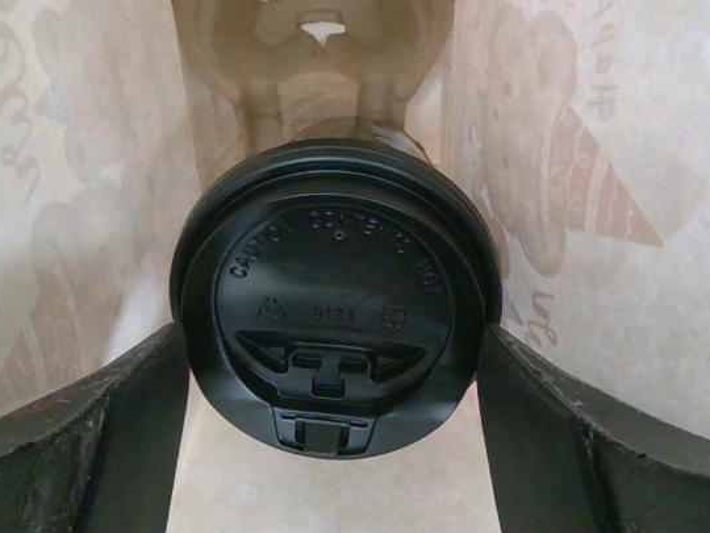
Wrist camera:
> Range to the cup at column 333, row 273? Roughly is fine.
0.13 m
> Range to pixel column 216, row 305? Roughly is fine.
0.14 m
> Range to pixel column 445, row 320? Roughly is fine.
0.14 m
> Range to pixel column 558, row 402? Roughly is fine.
0.09 m
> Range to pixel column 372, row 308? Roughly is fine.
0.14 m
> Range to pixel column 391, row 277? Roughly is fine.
0.13 m
